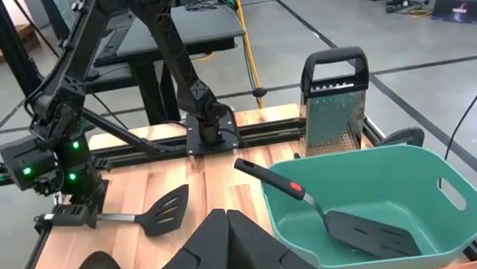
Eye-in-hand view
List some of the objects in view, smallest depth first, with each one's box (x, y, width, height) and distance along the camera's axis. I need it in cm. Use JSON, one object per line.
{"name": "black utensil handle", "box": [234, 158, 71, 42], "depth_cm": 49.4}
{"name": "black spatula", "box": [234, 159, 187, 99], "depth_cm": 49.7}
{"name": "metal box grater", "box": [301, 47, 68, 110], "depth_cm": 60.3}
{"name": "black spatula", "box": [96, 184, 93, 53], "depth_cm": 61.2}

